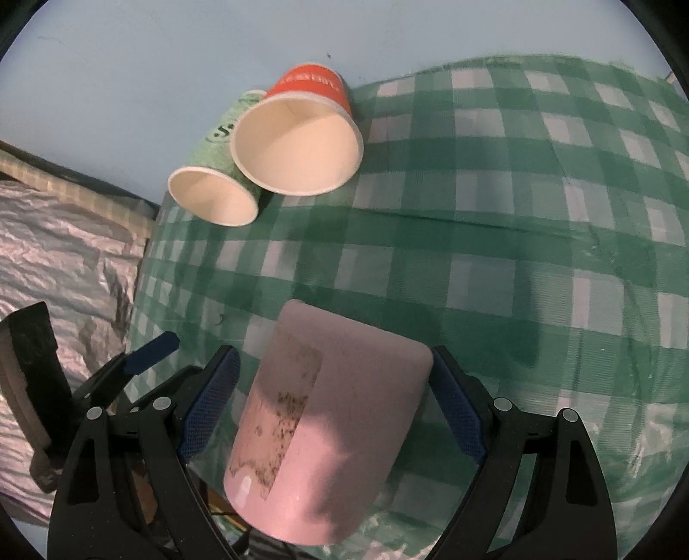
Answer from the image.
### distance from camera to the red cup located at <310, 82>?
5.8 in

### The pink cup located at <327, 430> — depth?
3.0 in

### Next, the distance between the pink cup located at <327, 430> and the red cup located at <310, 82>.
7.9 in

### The point at <450, 398> is how far from the camera?
3.3 in

